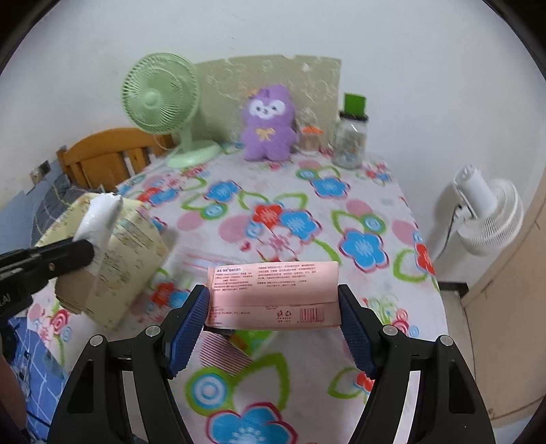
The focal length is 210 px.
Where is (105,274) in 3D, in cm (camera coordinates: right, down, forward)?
(-18.7, 4.6, 17.9)

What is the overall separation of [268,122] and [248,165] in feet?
0.397

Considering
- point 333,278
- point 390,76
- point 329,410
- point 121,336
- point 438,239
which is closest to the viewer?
point 333,278

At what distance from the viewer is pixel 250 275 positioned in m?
0.123

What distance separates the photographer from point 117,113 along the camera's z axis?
0.577m

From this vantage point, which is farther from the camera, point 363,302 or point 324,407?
point 363,302

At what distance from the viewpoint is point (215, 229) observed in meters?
0.334

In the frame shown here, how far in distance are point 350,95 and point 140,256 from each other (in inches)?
19.80

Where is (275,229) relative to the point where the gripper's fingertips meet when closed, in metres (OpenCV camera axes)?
(0.006, -0.044, 0.203)

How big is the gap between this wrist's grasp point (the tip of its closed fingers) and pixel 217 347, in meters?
0.127

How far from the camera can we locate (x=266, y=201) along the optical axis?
38.7cm

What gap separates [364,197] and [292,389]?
0.363 meters

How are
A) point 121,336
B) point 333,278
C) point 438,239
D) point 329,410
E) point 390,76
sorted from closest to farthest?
point 333,278, point 329,410, point 121,336, point 390,76, point 438,239

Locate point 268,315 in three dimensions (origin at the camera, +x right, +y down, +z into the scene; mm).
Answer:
(-1, 44, 107)

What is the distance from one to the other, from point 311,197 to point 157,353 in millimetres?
370

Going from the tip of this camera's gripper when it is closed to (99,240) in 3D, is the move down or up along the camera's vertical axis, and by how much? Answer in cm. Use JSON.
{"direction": "up", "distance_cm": 3.2}

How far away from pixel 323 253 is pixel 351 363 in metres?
0.157

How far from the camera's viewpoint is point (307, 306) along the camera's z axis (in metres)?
0.106

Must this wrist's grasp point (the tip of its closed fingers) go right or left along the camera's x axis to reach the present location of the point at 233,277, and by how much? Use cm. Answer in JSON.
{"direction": "left", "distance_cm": 2.4}

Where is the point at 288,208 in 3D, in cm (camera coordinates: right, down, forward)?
(3.1, -4.5, 36.9)

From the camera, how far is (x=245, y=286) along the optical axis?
0.391 feet

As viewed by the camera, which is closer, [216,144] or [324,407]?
[324,407]

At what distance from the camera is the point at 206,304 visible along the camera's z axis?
110 millimetres

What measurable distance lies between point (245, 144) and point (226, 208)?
0.222 m

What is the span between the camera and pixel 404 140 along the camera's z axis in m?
0.508

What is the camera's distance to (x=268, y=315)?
0.107 m

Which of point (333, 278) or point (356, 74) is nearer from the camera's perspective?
point (333, 278)
